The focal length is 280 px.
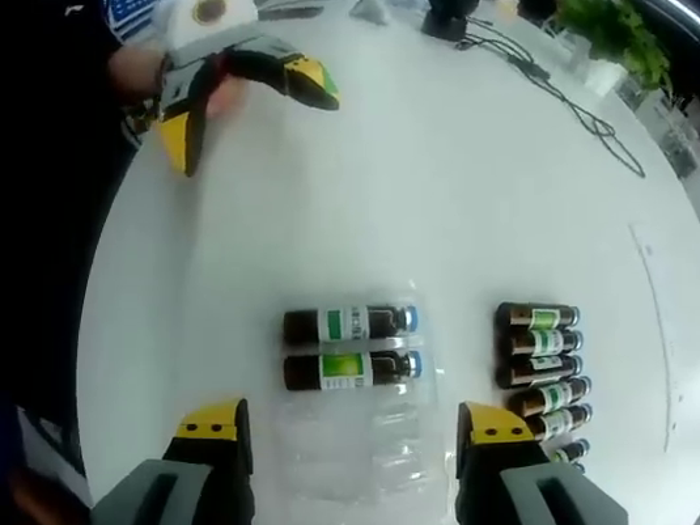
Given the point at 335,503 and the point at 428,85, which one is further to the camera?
the point at 428,85

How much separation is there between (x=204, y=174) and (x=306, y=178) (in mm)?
92

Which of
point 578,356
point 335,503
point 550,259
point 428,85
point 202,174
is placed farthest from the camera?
point 428,85

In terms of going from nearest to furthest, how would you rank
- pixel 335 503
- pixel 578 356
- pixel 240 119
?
1. pixel 335 503
2. pixel 578 356
3. pixel 240 119

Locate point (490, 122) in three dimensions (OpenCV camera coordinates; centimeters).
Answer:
(15.3, -15.7, 25.1)

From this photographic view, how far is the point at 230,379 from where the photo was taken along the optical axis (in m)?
0.141

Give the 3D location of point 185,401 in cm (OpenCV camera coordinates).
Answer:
(-10.2, 8.3, 13.2)

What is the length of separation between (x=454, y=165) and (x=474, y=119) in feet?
0.298

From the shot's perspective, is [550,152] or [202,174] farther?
[550,152]

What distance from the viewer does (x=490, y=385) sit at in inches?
5.64

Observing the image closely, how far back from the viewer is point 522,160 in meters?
0.228

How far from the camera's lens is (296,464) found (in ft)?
0.400

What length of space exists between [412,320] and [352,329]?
0.034 meters

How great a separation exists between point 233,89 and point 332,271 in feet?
0.625

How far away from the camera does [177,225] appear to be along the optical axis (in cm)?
18.4

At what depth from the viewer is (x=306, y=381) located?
0.419ft

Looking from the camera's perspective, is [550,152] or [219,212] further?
[550,152]

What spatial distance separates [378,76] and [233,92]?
17.3 cm

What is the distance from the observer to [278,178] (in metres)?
0.203

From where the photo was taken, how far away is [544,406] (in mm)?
121

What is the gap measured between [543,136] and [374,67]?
22.8 cm

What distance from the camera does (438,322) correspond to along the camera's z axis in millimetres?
160

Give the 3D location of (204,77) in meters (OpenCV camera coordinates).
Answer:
(-0.105, -0.132, 0.146)
